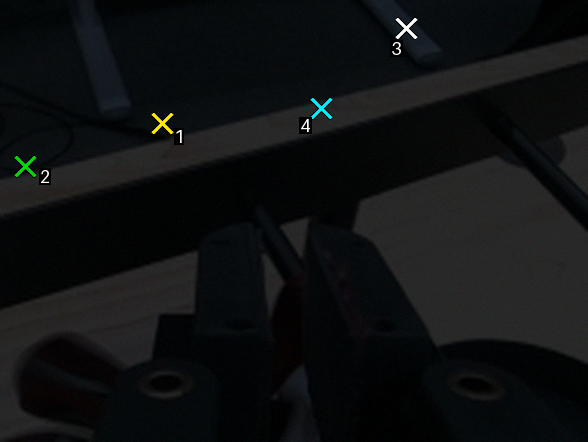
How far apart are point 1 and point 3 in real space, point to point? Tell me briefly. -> Measured in 3D, the distance from point 1 to point 3 is 64.6 centimetres.
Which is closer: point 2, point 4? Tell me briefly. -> In the comparison between point 2 and point 4, the closer to the camera is point 4.
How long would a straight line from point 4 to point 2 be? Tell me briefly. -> A straight line from point 4 to point 2 would be 100.1 centimetres long.
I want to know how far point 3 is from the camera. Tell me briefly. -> Point 3 is at a depth of 163.5 centimetres.
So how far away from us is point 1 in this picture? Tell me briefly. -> Point 1 is at a depth of 139.2 centimetres.
